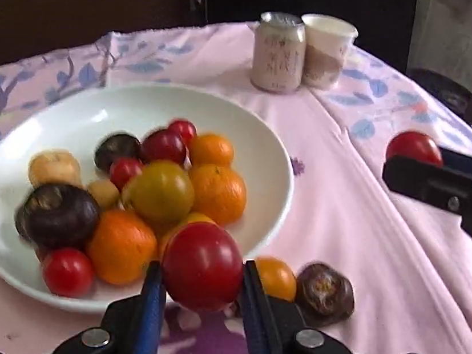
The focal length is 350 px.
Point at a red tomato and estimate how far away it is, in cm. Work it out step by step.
Position in the image: (201, 262)
Edge pixels: (202, 222), (202, 310)
Span in pixels = 310 - 222 = 88 px
Actual span ≈ 3.0 cm
Depth = focal length × actual span / span in pixels = 350 × 3.0 / 88 = 11.9 cm
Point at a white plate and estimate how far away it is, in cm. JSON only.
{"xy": [77, 123], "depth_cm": 33.7}
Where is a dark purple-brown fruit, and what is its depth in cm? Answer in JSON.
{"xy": [325, 295], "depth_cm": 20.0}
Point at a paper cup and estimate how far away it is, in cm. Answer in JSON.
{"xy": [331, 37], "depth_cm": 37.7}
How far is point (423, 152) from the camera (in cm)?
13.9
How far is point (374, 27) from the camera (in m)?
1.20
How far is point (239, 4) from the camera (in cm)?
100.7
